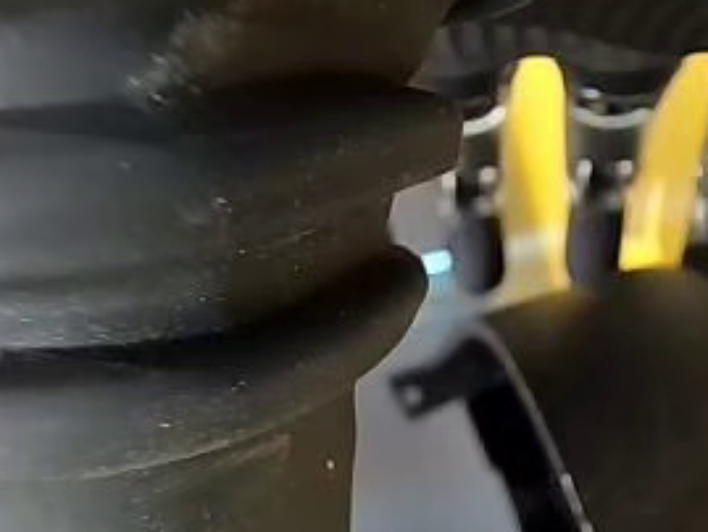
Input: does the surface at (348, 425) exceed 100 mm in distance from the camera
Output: nope
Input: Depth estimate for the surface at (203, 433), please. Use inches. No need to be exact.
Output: 2 in
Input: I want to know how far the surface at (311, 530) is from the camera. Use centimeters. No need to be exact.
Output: 6 cm
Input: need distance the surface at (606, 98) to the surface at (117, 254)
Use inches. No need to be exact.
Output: 4 in
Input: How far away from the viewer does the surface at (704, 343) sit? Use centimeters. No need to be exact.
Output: 11 cm
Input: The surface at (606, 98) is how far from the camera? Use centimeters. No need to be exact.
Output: 13 cm
